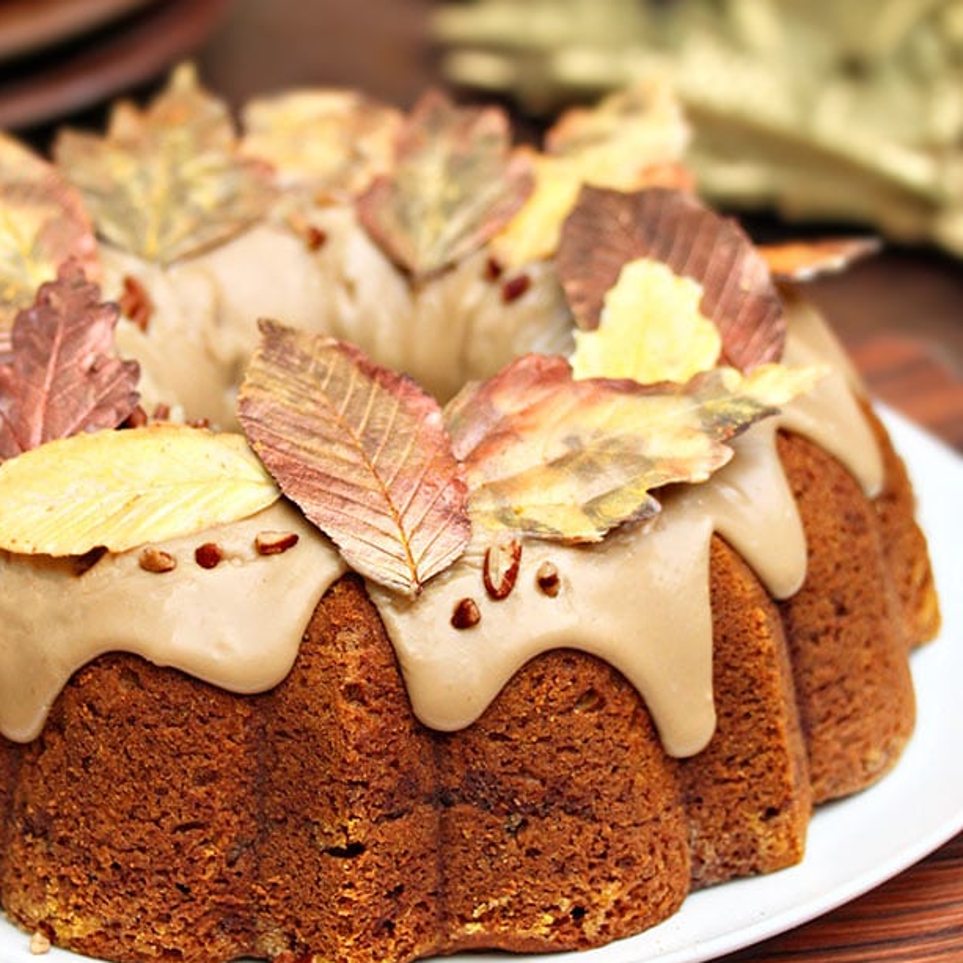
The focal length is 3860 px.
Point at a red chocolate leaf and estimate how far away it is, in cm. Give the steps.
Location: (357, 454)
Endpoints: (261, 324), (445, 567)
Apparent size = √((445 - 261)² + (567 - 324)²) = 305 px
True size ≈ 6.4 cm
Depth = focal length × true size / apparent size = 3860 × 6.4 / 305 = 81.0 cm
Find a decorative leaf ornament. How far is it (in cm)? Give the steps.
Location: (596, 442)
Endpoints: (464, 468), (819, 377)
Apparent size = √((819 - 464)² + (468 - 377)²) = 366 px
True size ≈ 7.7 cm
Depth = focal length × true size / apparent size = 3860 × 7.7 / 366 = 81.2 cm
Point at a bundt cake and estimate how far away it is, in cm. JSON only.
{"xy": [338, 544], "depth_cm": 79.6}
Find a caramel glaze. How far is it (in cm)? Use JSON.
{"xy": [289, 582], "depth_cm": 79.8}
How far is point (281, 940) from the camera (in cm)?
81.2
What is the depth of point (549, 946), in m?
0.81
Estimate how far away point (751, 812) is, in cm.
82.7
